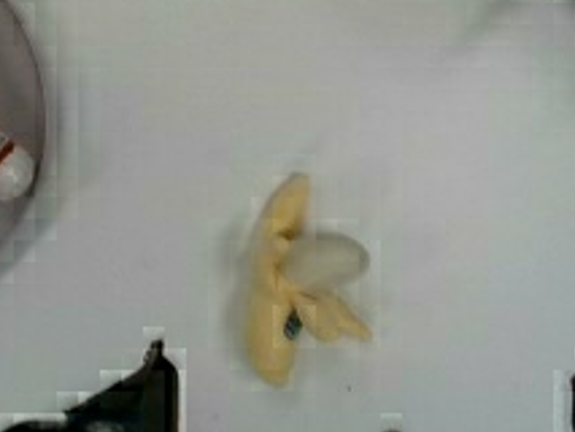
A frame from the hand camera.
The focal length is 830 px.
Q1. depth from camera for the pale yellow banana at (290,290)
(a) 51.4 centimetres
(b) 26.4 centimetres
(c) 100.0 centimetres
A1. a

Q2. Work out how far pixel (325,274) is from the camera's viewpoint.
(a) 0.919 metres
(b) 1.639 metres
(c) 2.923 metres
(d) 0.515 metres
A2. d

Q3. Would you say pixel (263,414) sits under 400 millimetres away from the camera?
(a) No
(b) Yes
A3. a

